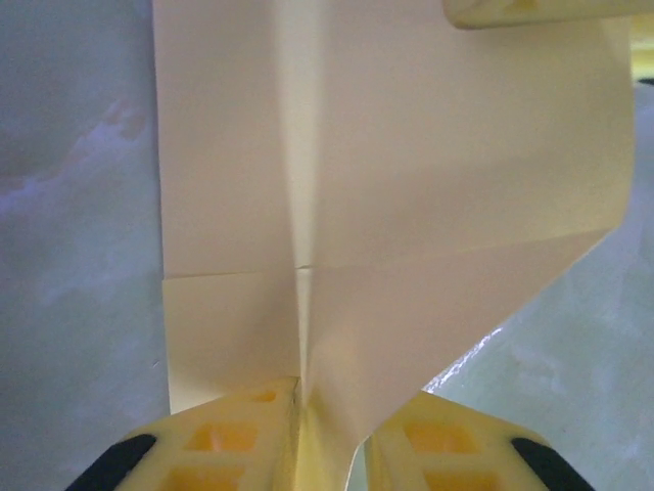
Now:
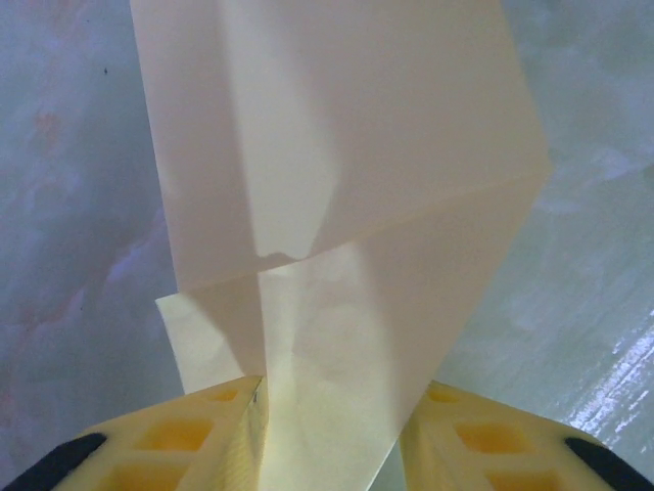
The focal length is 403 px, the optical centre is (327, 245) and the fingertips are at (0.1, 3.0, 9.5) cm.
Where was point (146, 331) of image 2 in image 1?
[35, 293]
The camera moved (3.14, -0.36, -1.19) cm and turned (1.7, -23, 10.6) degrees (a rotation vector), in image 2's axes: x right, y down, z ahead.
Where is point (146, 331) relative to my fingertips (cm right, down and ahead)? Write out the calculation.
Same point in image 1: (35, 293)
Lens distortion: small
Without the rotation = (35, 293) rotated by (-1.7, 23, -10.6) degrees = (245, 327)
Shift in x = 245 - 146 = 99 px
Pixels from centre = 245 - 327 = -82 px
Depth = (focal length * move right - pixels from centre * move ahead) / shift = (403 * 3.14 - (-82) * (-1.19)) / 99 = (1265.42 - 97.58) / 99 = 1167.84 / 99 = 11.8 cm
Right of the camera = (x - centre x) * depth / focal length = (146 - 327) * 11.8 / 403 = -5.3 cm
Down from the camera = (y - centre y) * depth / focal length = (331 - 245) * 11.8 / 403 = 2.5 cm
From the fingertips = (right, down, depth) - fingertips = (-5.3, 2.5, 11.8) - (0.1, 3.0, 9.5) = (-5.4, -0.5, 2.3) cm
Between the fingers? no
